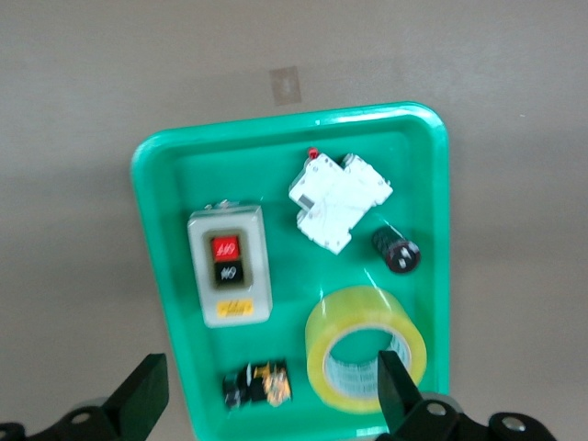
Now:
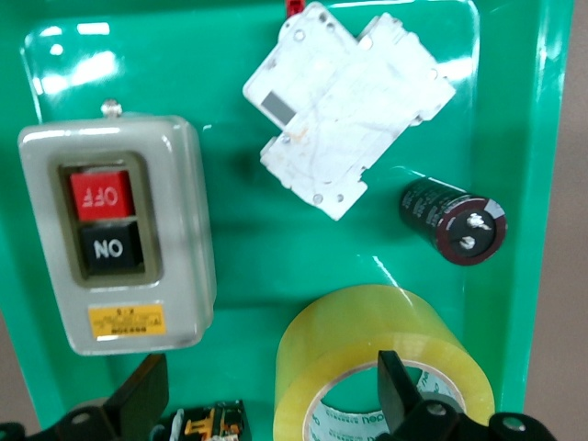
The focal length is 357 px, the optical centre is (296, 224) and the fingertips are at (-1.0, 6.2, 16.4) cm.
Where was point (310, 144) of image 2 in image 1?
[322, 217]
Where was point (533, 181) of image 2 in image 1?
[438, 229]
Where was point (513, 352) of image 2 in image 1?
[437, 322]
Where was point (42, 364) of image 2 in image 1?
[182, 335]
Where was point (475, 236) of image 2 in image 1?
[406, 261]
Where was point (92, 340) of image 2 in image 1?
[217, 319]
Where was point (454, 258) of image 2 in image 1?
[397, 273]
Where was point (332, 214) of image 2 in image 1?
[334, 252]
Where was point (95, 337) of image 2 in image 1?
[218, 317]
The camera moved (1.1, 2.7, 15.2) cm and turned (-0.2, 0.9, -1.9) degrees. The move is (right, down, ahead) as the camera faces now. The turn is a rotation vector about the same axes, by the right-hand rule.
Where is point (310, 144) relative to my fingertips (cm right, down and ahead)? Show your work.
In image 1: (322, 217)
Lens distortion: small
Corrected for the turn = (322, 217) rotated by (0.2, -0.9, 1.9) degrees = (317, 217)
Parallax in y = 217 - 144 = 73 px
Pixels from centre = 217 - 224 = -7 px
Depth = (focal length × move down - pixels from centre × move ahead) / parallax = (357 × 2.7 - (-7) × 15.2) / 73 = (963.9 - (-106.4)) / 73 = 1070.3 / 73 = 14.7 cm
Right of the camera = (x - centre x) × depth / focal length = (310 - 296) × 14.7 / 357 = 0.6 cm
Down from the camera = (y - centre y) × depth / focal length = (144 - 224) × 14.7 / 357 = -3.3 cm
From the fingertips = (right, down, depth) - fingertips = (0.6, -3.3, 14.7) - (-1.0, 6.2, 16.4) = (1.6, -9.5, -1.7) cm
Would closing now pinch that exact spot? no
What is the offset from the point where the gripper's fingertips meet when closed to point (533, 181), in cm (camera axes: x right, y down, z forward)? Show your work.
In image 1: (438, 229)
Lens distortion: small
Corrected for the turn = (438, 229) rotated by (0.2, -0.9, 1.9) degrees = (431, 232)
Parallax in x = 431 - 533 = -102 px
Pixels from centre = 431 - 296 = 135 px
Depth = (focal length × move right - pixels from centre × move ahead) / parallax = (357 × 1.1 - 135 × 15.2) / (-102) = (392.7 - 2052) / (-102) = -1659.3 / (-102) = 16.3 cm
Right of the camera = (x - centre x) × depth / focal length = (533 - 296) × 16.3 / 357 = 10.8 cm
Down from the camera = (y - centre y) × depth / focal length = (181 - 224) × 16.3 / 357 = -2.0 cm
From the fingertips = (right, down, depth) - fingertips = (10.8, -2.0, 16.3) - (-1.0, 6.2, 16.4) = (11.8, -8.2, -0.1) cm
Would closing now pinch that exact spot? no
